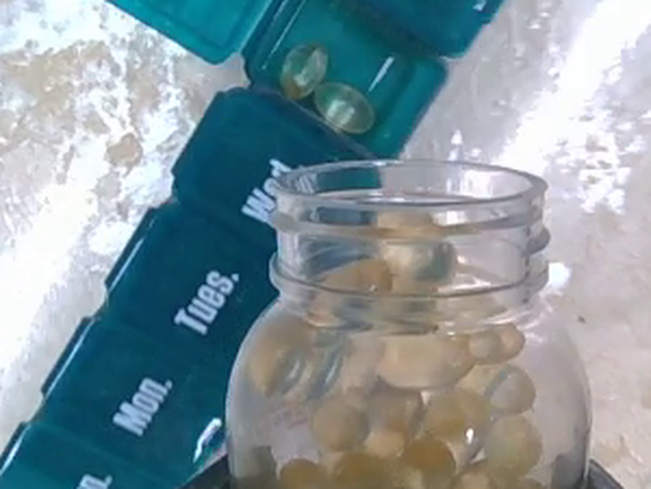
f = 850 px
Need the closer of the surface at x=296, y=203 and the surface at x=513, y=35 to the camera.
The closer one is the surface at x=296, y=203.
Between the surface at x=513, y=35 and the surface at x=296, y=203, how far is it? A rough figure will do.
I'd say 120 mm.
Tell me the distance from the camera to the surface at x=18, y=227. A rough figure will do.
Close to 213 mm.
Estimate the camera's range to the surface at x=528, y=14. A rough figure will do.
Roughly 207 mm.
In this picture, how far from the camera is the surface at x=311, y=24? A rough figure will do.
Close to 187 mm.
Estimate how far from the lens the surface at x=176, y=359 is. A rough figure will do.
Estimated at 195 mm.
